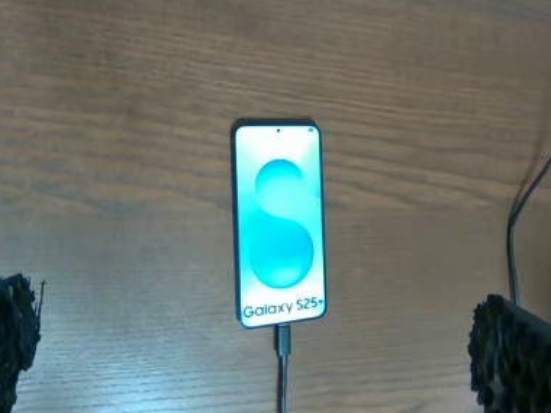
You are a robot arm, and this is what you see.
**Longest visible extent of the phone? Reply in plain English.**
I'd put the phone at 15.9 cm.

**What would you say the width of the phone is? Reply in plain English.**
Just about 7.5 cm.

